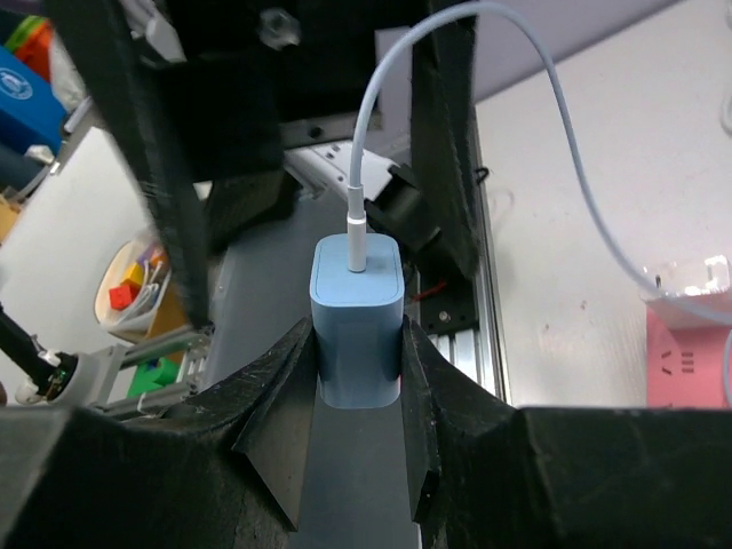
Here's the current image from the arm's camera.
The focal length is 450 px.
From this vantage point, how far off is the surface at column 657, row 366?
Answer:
13.8 inches
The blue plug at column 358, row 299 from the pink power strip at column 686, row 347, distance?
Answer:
13.0 inches
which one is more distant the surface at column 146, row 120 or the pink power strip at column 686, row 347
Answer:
The pink power strip at column 686, row 347
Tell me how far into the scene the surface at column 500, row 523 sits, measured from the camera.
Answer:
1.1 inches
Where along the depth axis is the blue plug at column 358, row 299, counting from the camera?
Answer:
4.9 inches
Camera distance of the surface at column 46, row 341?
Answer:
57.5 inches
